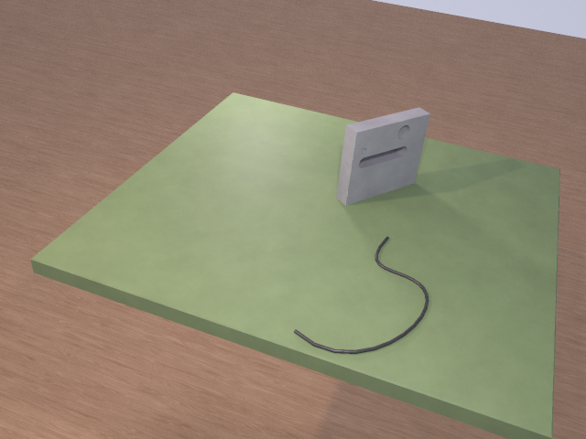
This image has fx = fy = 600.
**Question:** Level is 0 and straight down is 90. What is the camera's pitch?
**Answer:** approx. 36 deg

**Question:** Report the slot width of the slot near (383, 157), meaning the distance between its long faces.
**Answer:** approx. 2.1 cm

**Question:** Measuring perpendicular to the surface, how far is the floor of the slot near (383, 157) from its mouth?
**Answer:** approx. 2.1 cm

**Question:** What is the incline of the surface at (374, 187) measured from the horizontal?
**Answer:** approx. 90 deg

